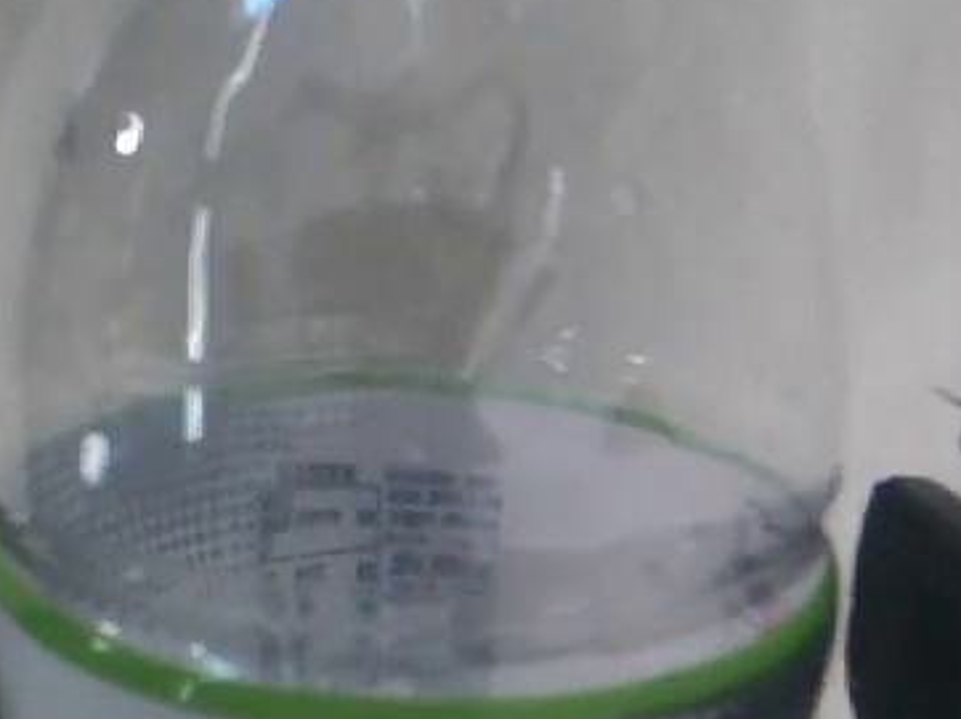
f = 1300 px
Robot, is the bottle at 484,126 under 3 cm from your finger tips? no
